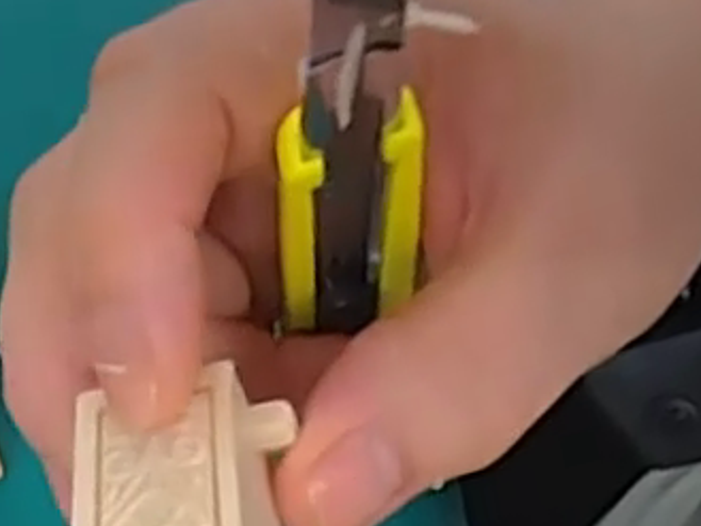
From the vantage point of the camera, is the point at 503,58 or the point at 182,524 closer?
the point at 182,524

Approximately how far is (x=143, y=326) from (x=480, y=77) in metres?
0.061

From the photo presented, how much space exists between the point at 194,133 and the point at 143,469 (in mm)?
38

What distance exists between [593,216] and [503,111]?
18mm

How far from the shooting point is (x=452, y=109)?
172mm

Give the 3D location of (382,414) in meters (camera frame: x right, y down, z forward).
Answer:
(0.004, 0.018, 0.156)

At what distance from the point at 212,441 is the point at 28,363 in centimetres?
3.2

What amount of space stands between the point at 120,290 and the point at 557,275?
0.059 meters

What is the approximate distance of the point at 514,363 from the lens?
163 mm

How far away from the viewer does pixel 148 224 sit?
138 millimetres

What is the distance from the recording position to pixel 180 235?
0.457 feet

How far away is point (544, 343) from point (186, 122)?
0.176 feet

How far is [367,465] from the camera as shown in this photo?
0.513ft

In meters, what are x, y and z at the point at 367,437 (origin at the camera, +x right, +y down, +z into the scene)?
(0.002, 0.021, 0.156)

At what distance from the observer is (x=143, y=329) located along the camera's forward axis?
0.136m

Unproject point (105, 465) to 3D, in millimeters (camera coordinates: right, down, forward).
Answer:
(-27, 23, 142)

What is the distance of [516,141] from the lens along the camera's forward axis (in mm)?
174

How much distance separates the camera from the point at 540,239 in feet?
0.551

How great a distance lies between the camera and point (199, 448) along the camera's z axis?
0.464 feet
